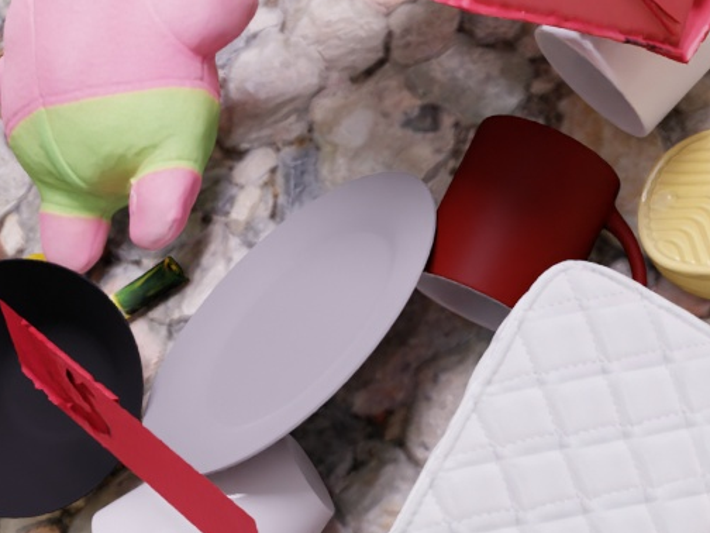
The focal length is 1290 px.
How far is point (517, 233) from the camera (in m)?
0.565
